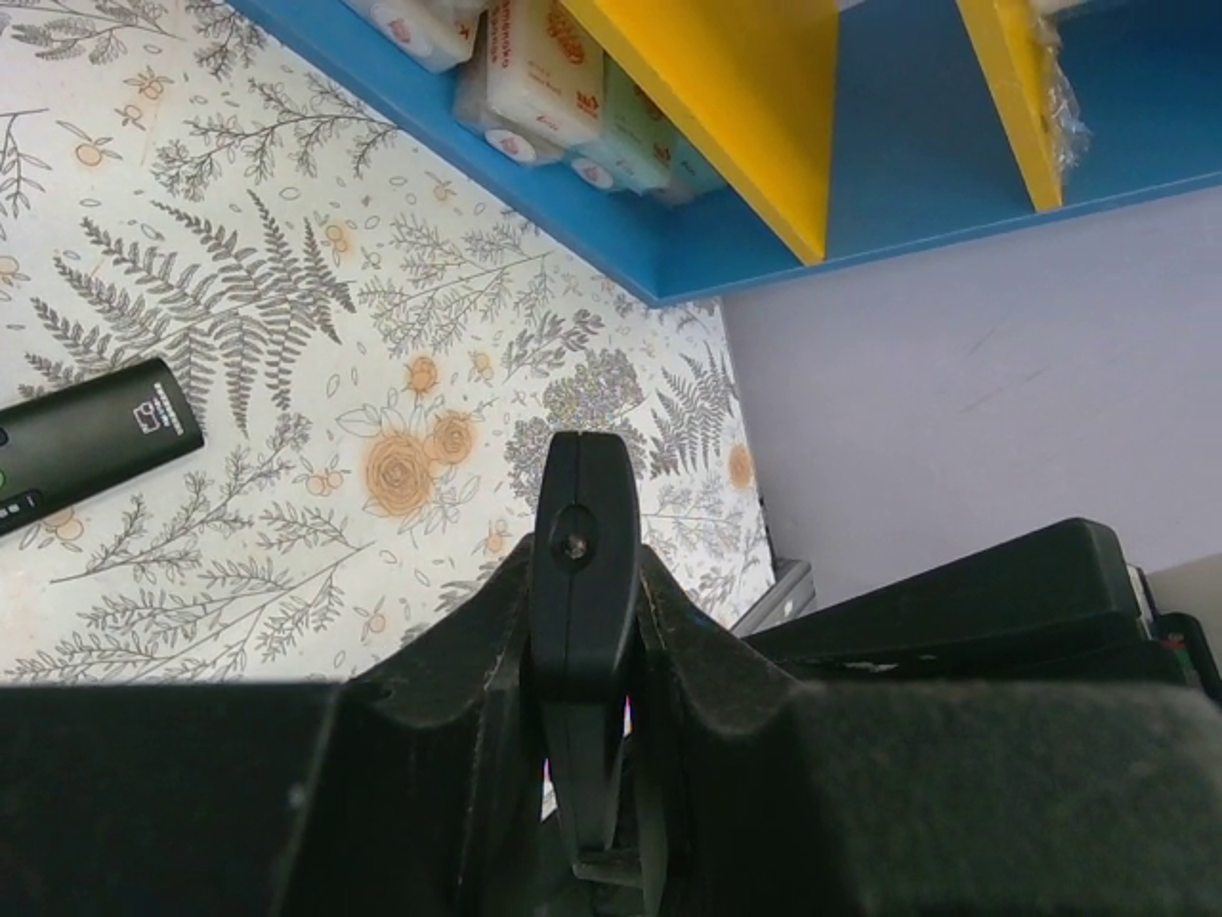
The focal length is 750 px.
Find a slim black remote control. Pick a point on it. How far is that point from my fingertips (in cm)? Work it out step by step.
Where the fingertips would meet: pixel (589, 556), depth: about 14.9 cm
Slim black remote control: pixel (104, 430), depth: about 27.5 cm
Forward = object depth - fingertip depth = 27.5 - 14.9 = 12.6 cm
Right of the fingertips: about -18.1 cm
Down from the fingertips: about -3.1 cm
Straight-line distance = sqrt(forward^2 + right^2 + down^2) = sqrt(12.6^2 + (-18.1)^2 + (-3.1)^2) = 22.3 cm
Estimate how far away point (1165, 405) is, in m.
0.535
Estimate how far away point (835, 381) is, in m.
0.676
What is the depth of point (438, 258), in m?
0.420
